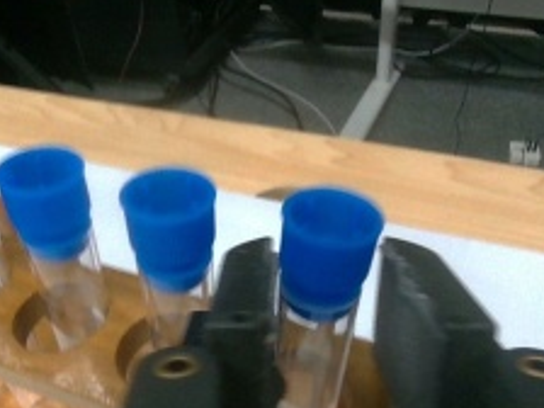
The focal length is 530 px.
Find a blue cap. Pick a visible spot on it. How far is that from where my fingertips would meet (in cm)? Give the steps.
Where the fingertips would meet: pixel (315, 287), depth ≈ 11.2 cm
Blue cap: pixel (168, 195), depth ≈ 9.3 cm
Ahead = object depth - fingertip depth = 9.3 - 11.2 = -1.9 cm
Right of the fingertips ≈ -2.7 cm
Down from the fingertips ≈ -1.7 cm
Straight-line distance = √(ahead² + right² + down²) = √((-1.9)² + (-2.7)² + (-1.7)²) = 3.7 cm
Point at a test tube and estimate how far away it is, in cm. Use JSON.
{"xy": [333, 222], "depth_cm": 7.8}
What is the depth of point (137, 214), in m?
0.086
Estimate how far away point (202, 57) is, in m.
1.671
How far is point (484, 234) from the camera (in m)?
0.287
